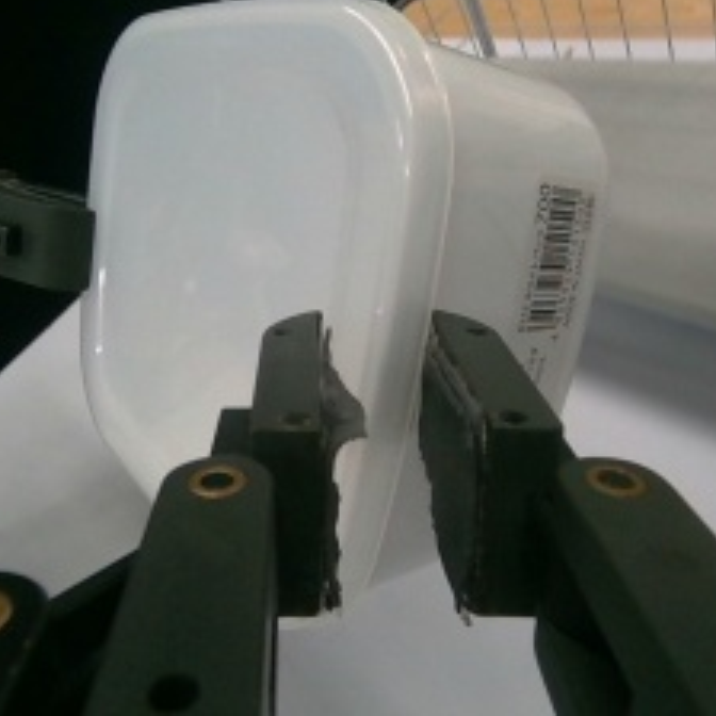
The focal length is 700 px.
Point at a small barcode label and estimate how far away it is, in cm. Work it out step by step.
Position in the image: (564, 202)
Edges: (546, 331), (567, 186)
Span in pixels = √((567 − 546)² + (331 − 186)²) = 147 px
Actual span ≈ 3.1 cm
Depth = focal length × actual span / span in pixels = 700 × 3.1 / 147 = 14.8 cm
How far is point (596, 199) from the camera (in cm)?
15.3
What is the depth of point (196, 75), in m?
0.16
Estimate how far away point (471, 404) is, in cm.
7.9
